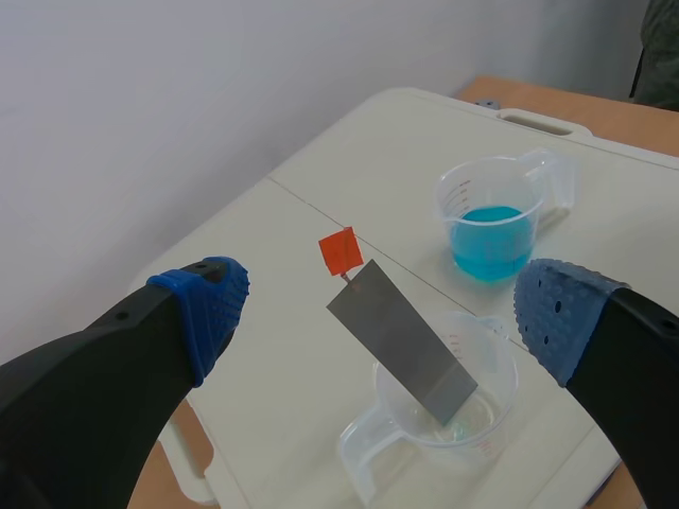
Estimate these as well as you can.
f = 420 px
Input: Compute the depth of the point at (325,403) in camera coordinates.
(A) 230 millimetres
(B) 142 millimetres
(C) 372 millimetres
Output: (C)
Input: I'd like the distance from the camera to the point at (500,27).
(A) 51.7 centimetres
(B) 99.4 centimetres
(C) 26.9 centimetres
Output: (B)
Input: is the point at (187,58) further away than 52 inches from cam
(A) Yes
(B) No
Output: (B)
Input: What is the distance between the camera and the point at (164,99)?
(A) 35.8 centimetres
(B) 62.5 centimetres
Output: (B)
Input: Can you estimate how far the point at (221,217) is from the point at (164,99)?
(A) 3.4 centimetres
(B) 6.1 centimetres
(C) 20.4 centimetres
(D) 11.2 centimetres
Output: (C)
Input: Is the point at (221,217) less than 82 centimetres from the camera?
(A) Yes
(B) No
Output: (A)
